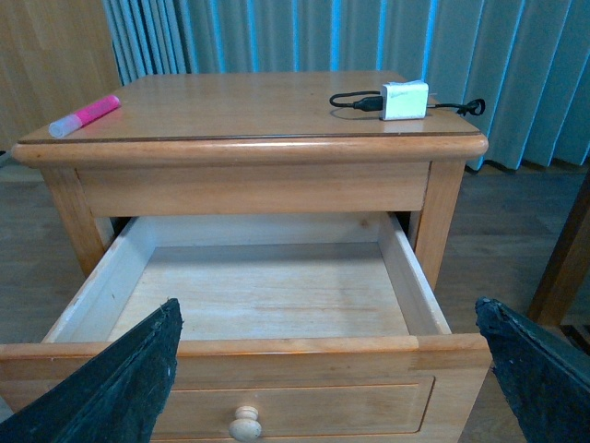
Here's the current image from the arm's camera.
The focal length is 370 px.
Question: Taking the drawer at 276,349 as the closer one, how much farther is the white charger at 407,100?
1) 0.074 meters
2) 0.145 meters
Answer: 2

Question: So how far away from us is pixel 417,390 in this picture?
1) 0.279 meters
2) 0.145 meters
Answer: 1

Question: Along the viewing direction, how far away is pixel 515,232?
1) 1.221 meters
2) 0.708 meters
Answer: 1

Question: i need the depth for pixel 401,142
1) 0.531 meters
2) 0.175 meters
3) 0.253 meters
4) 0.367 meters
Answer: 4

